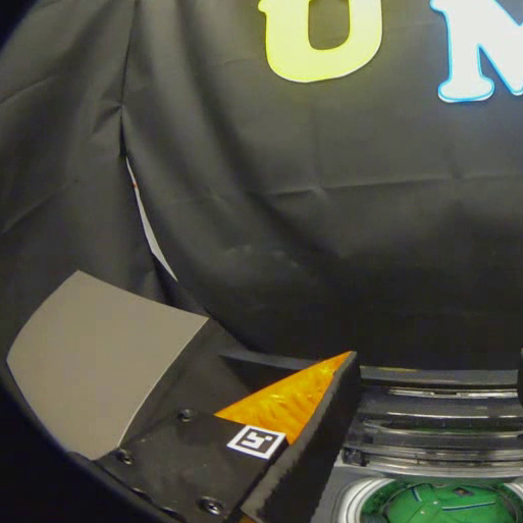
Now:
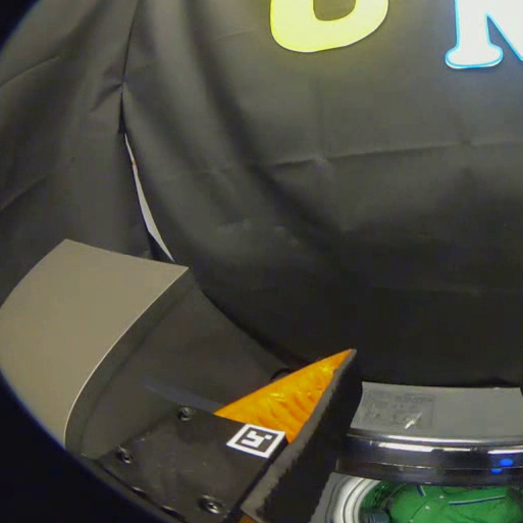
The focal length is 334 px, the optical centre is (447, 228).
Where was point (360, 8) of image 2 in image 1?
[354, 37]
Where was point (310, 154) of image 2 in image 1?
[308, 184]
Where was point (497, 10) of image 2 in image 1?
[489, 41]
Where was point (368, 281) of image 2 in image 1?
[365, 304]
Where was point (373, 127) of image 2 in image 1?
[368, 159]
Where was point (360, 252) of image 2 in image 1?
[357, 276]
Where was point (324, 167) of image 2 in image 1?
[322, 197]
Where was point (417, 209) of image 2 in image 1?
[411, 237]
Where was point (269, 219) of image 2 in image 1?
[270, 244]
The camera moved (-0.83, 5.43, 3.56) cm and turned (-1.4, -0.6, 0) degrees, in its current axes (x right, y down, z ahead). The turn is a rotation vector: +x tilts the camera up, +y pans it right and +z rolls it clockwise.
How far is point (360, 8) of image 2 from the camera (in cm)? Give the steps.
In image 1: (354, 37)
Lens distortion: too large to triangulate
Depth ≈ 55.0 cm
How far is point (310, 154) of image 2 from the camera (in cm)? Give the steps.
In image 1: (308, 184)
Lens distortion: too large to triangulate
Depth ≈ 68.3 cm
